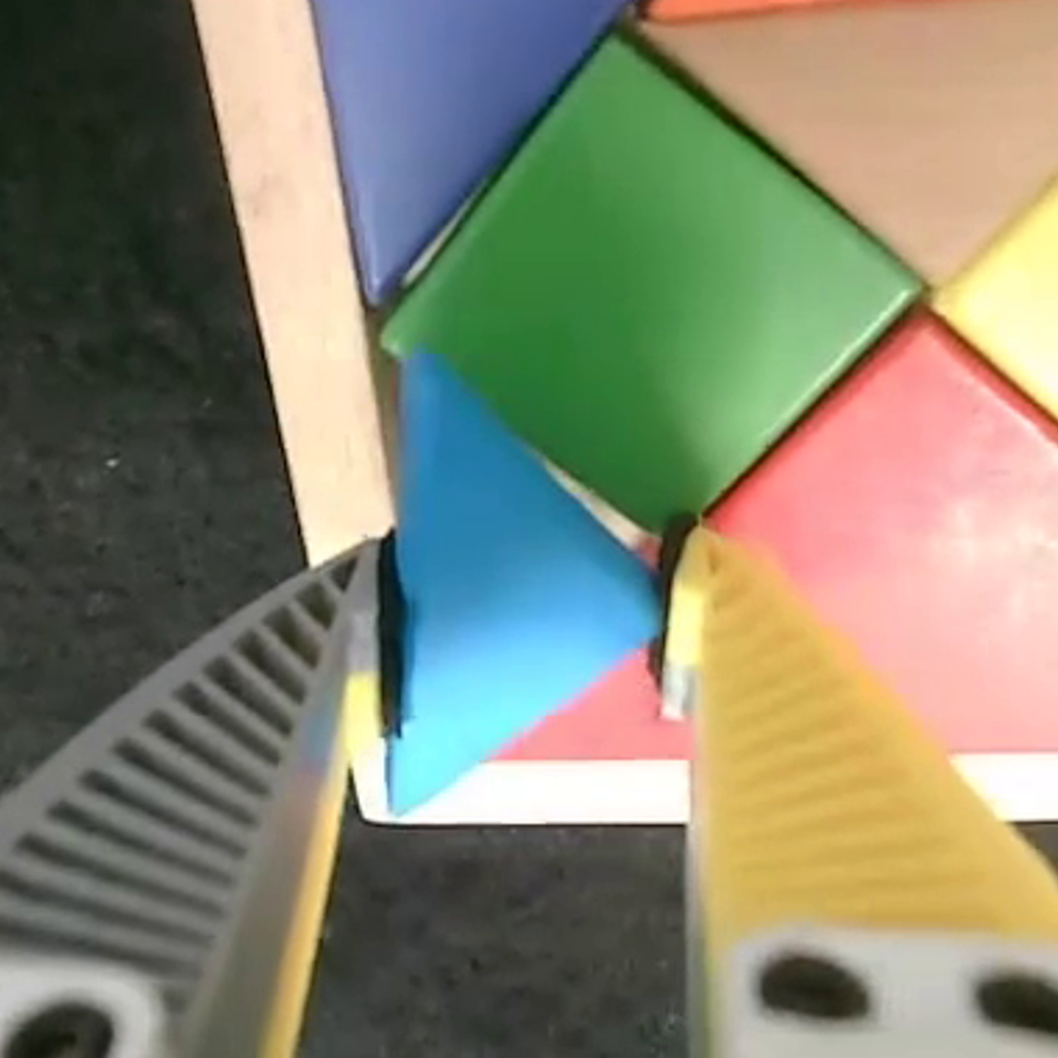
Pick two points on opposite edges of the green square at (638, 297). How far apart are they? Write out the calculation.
True size ≈ 3.6 cm
Edge pixels: (494, 181), (795, 425)
Apparent size = √((795 - 494)² + (425 - 181)²) = 387 px
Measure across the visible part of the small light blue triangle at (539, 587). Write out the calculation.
True size ≈ 2.5 cm
Edge pixels: (398, 582), (656, 592)
Apparent size = √((656 - 398)² + (592 - 582)²) = 258 px
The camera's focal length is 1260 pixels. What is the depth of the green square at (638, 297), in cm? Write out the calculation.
Distance = focal length × true size / apparent size = 1260 × 3.6 / 387 = 11.7 cm
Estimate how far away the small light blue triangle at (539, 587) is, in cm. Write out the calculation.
Distance = focal length × true size / apparent size = 1260 × 2.5 / 258 = 12.2 cm
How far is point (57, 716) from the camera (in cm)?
15.6
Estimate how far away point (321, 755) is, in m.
0.102
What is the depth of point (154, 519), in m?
0.142
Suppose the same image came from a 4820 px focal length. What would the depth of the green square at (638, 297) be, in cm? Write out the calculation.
Distance = focal length × true size / apparent size = 4820 × 3.6 / 387 = 44.8 cm
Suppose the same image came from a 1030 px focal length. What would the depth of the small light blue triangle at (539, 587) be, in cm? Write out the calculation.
Distance = focal length × true size / apparent size = 1030 × 2.5 / 258 = 10.0 cm
